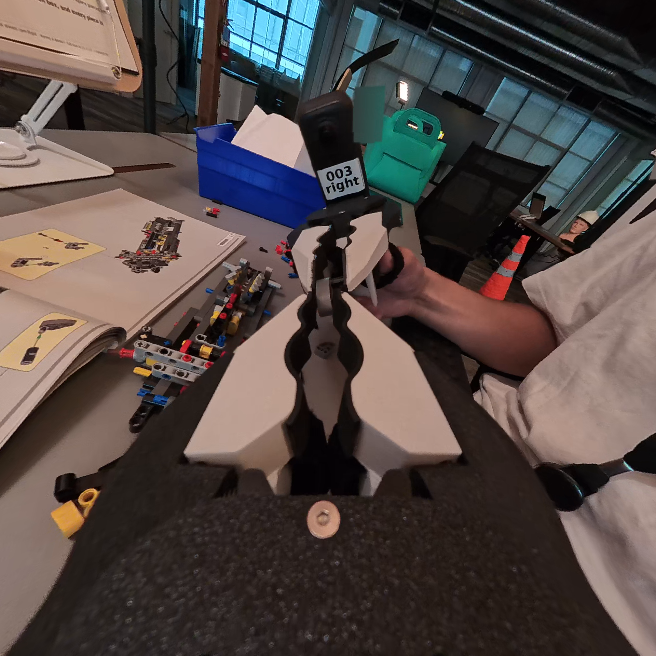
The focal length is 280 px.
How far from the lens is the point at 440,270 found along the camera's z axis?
1142 mm

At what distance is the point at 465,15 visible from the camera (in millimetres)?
4271

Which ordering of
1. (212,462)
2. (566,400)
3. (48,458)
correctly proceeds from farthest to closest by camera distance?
(566,400) → (48,458) → (212,462)

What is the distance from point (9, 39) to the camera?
0.272 meters

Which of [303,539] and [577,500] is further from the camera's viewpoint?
[577,500]

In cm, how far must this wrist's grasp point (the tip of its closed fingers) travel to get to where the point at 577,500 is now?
23.2

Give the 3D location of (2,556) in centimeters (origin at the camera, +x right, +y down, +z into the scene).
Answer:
(-14.5, 10.2, 12.2)

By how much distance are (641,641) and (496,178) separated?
138.0 centimetres

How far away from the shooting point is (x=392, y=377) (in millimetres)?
86

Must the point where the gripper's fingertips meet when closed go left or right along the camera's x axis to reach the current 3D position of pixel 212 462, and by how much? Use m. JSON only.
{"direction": "left", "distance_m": 0.027}

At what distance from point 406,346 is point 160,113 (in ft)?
17.957

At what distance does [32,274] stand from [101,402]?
0.148 meters

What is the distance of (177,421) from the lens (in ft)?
0.235

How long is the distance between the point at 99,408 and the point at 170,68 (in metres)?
6.471

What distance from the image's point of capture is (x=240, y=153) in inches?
17.67

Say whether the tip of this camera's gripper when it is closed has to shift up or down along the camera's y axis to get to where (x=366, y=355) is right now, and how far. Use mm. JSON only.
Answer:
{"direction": "down", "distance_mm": 24}

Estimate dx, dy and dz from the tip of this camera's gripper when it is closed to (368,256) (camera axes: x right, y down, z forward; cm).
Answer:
(2.4, -2.8, 1.1)

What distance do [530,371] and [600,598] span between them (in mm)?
211

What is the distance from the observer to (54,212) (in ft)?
1.029

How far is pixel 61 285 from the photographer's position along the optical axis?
237 mm

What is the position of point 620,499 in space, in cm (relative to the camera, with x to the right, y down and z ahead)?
(20.3, 11.9, 19.1)

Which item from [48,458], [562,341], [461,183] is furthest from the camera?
[461,183]

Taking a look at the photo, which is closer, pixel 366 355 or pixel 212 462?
pixel 212 462

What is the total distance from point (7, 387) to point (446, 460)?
224 mm

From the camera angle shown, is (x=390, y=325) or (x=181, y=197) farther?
(x=181, y=197)

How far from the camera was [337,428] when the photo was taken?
22.8cm

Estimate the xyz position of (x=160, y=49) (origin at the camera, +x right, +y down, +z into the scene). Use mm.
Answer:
(-2560, -4254, 4196)
